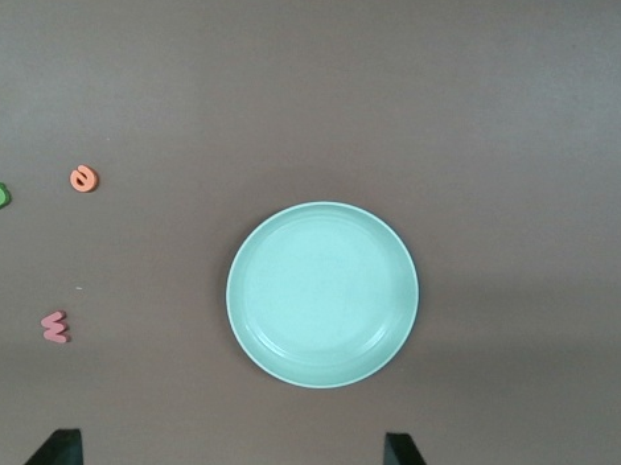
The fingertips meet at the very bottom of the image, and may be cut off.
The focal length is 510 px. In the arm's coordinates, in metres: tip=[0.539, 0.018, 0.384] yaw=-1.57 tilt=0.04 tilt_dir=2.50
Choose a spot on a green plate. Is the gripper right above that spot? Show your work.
Green plate: at (323, 295)
Where the gripper would land: (265, 262)
Gap right in the image ≈ 0.060 m
Gap up in the image ≈ -0.037 m
Image right, in the arm's axes = (cos(yaw), sin(yaw)) = (cos(-1.57), sin(-1.57)) = (0.001, -1.000)
Image up, in the arm's axes = (-sin(yaw), cos(yaw)) = (1.000, 0.001)
Move = gap right × image right + gap up × image up = 0.060 × (0.001, -1.000) + (-0.037) × (1.000, 0.001) = (-0.037, -0.060) m
Goal = tip + move = (0.539, 0.018) + (-0.037, -0.060) = (0.502, -0.042) m
Distance to move = √((-0.037)² + (-0.060)²) = 0.070 m
Lined up (within 0.02 m)? 0.070 ≥ 0.02, so no
